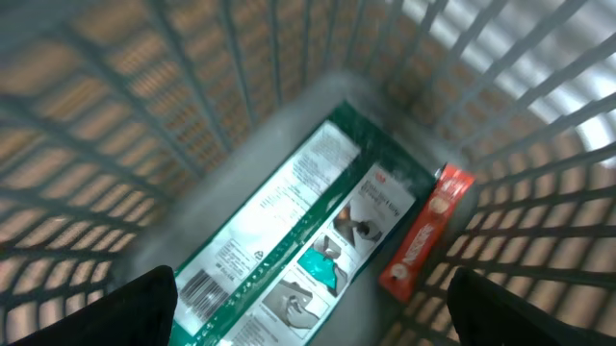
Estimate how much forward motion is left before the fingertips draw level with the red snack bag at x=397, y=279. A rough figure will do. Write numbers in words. sixteen centimetres
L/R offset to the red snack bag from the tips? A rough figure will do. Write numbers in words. nine centimetres to the right
